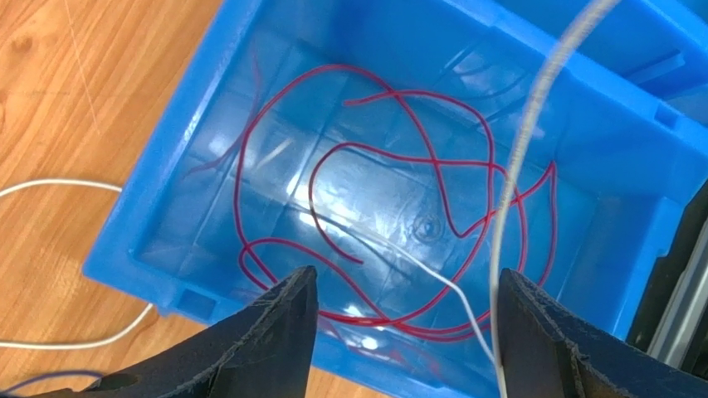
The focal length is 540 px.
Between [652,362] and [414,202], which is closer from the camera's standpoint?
[652,362]

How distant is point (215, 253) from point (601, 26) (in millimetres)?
220

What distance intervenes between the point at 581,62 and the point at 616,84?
0.057 ft

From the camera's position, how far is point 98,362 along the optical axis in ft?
0.92

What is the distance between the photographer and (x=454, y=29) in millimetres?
216

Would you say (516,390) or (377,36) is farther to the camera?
(377,36)

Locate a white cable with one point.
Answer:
(577, 31)

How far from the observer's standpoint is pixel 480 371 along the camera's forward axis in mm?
302

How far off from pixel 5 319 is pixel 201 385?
252mm

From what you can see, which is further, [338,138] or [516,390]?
[338,138]

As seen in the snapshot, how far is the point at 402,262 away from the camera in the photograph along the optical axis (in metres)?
0.30

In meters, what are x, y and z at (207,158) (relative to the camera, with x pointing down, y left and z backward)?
(-0.016, 0.059, -0.228)

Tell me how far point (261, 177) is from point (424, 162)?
0.09m

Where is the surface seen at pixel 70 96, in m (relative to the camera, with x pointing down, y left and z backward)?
(-0.051, 0.140, -0.286)

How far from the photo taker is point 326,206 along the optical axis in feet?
0.98

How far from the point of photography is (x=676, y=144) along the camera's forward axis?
0.22 metres

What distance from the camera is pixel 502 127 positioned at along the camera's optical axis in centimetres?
29.3

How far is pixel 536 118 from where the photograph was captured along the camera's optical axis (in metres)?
0.26
